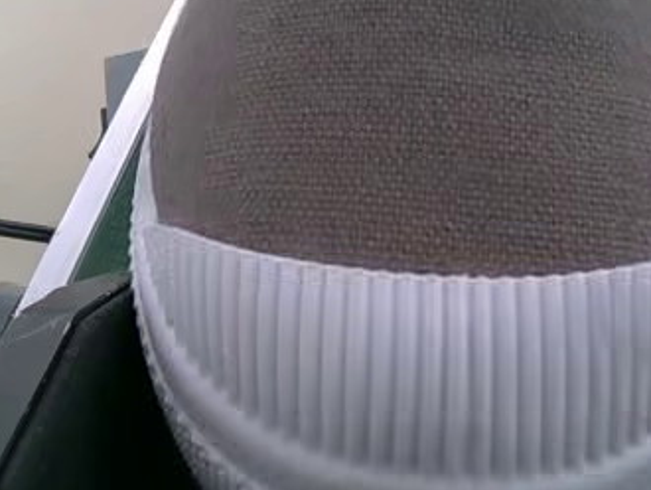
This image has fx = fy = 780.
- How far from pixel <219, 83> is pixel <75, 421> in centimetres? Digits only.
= 3.4
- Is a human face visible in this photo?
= No, none is visible.
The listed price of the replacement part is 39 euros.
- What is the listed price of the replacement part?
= The listed price of the replacement part is 39 euros.
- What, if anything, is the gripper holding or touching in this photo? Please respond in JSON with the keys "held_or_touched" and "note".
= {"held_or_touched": null, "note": "It cannot be determined from this view whether the gripper is holding or touching anything."}
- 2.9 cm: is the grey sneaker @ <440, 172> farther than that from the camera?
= yes
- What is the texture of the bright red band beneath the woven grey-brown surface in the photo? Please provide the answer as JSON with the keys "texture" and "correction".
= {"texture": "ribbed with vertical ridges", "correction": "The band is white, not bright red."}
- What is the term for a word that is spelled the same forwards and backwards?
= A palindrome.
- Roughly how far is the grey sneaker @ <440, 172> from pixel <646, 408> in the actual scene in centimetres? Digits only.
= 2.7
